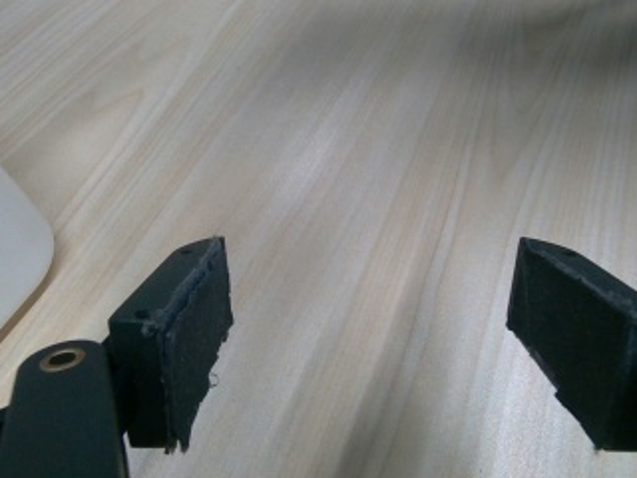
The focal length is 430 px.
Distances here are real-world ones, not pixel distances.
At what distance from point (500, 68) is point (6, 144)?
23.2 centimetres

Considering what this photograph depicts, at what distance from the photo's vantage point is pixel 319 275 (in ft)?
0.523

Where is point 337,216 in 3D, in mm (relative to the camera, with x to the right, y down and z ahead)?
(8, -9, 171)

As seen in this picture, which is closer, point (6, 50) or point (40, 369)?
point (40, 369)

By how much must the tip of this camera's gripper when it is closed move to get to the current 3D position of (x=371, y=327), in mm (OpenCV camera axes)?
(5, 23, 36)

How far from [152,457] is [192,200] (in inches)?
3.72

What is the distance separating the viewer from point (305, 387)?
141 millimetres

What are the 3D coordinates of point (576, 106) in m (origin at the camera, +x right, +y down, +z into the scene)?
(0.120, -0.061, 0.195)

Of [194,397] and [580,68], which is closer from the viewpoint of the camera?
[194,397]

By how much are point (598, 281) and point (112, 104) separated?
0.208 meters

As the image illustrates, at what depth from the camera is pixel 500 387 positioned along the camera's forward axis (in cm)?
13.8

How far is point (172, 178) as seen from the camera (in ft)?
0.601

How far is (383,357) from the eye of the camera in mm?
144

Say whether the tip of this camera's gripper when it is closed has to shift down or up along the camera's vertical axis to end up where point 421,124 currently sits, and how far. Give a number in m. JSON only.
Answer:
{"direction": "up", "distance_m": 0.059}

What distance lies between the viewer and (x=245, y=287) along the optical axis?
0.519 ft

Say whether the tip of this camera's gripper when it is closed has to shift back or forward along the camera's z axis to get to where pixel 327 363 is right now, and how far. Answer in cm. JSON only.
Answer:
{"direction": "forward", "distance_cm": 3.1}

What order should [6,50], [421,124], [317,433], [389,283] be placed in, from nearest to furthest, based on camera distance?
1. [317,433]
2. [389,283]
3. [421,124]
4. [6,50]

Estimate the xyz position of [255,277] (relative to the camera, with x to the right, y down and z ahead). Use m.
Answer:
(-0.023, 0.014, 0.160)

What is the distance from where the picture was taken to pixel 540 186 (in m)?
0.175

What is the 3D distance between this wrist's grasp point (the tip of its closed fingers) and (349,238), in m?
0.054

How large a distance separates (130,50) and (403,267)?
0.178 m

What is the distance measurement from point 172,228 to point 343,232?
67 mm

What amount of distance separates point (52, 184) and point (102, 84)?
5.9 centimetres

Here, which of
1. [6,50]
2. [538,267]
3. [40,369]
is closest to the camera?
[40,369]

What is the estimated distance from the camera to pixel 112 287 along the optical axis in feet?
0.525

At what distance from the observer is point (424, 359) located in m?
0.143

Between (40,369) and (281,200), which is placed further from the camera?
(281,200)
